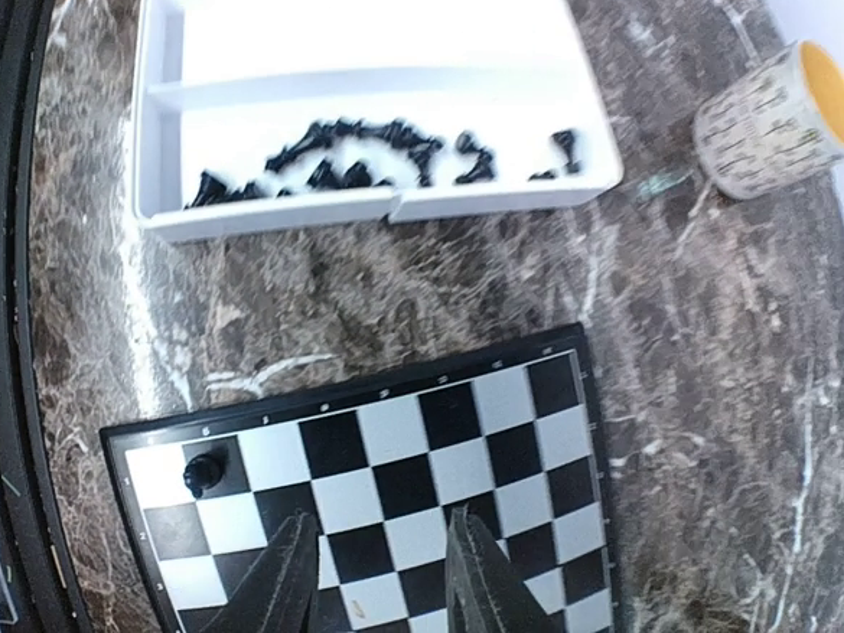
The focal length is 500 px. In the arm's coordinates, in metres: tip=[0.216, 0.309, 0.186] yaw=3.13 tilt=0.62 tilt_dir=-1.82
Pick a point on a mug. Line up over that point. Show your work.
Mug: pixel (779, 127)
Spot straight below the gripper: (334, 437)
Gap right in the picture ≈ 0.274 m
Gap up in the picture ≈ 0.174 m
Picture right, in the arm's axes = (cos(yaw), sin(yaw)) = (cos(3.13), sin(3.13)) = (-1.000, 0.012)
Picture up, in the arm's axes = (-sin(yaw), cos(yaw)) = (-0.012, -1.000)
Move = gap right * picture right + gap up * picture up = 0.274 * (-1.000, 0.012) + 0.174 * (-0.012, -1.000) = (-0.276, -0.171) m
New position = tip + move = (0.216, 0.309) + (-0.276, -0.171) = (-0.060, 0.138) m
Length of the move = sqrt((-0.276)^2 + (-0.171)^2) = 0.325 m
Lined up before moving (within 0.02 m)? 0.325 >= 0.02, so no
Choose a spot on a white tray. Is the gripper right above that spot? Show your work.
White tray: pixel (273, 38)
Spot straight below the gripper: (334, 437)
Gap right in the picture ≈ -0.043 m
Gap up in the picture ≈ 0.242 m
Picture right, in the arm's axes = (cos(yaw), sin(yaw)) = (cos(3.13), sin(3.13)) = (-1.000, 0.012)
Picture up, in the arm's axes = (-sin(yaw), cos(yaw)) = (-0.012, -1.000)
Move = gap right * picture right + gap up * picture up = -0.043 * (-1.000, 0.012) + 0.242 * (-0.012, -1.000) = (0.040, -0.243) m
New position = tip + move = (0.216, 0.309) + (0.040, -0.243) = (0.256, 0.066) m
Length of the move = sqrt(0.040^2 + (-0.243)^2) = 0.246 m
Lined up (within 0.02 m)? 0.246 >= 0.02, so no
